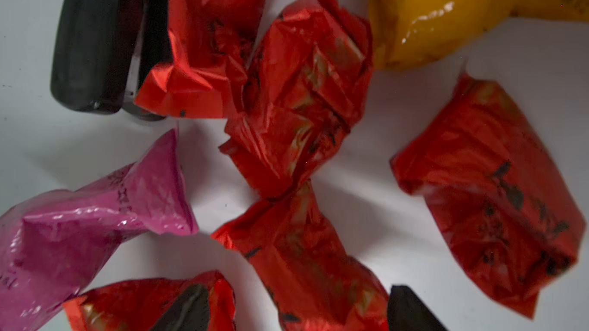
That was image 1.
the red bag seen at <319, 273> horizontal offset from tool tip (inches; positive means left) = -0.4
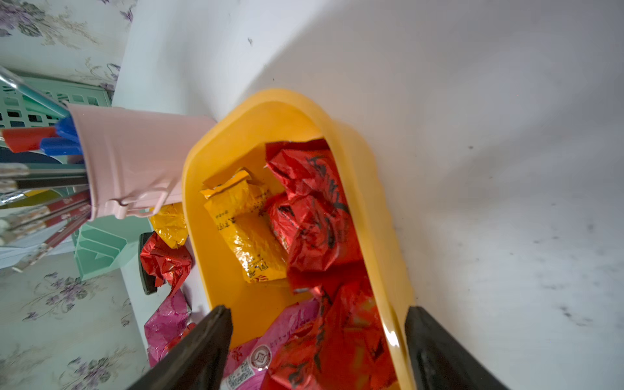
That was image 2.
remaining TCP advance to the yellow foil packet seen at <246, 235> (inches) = 2.9
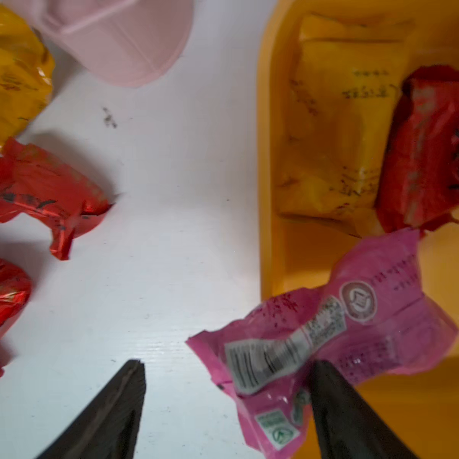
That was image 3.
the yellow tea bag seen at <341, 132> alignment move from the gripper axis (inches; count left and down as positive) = (-2.3, -2.8)
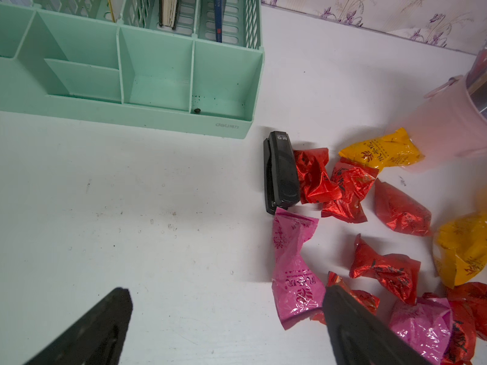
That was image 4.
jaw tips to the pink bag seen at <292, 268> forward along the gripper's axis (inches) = 3.3
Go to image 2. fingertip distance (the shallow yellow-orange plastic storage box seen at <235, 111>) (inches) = 4.3
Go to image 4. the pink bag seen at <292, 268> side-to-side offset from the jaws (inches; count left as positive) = -2.5
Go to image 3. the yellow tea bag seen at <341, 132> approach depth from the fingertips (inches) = 2.8
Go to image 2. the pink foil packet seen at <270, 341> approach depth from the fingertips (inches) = 1.3
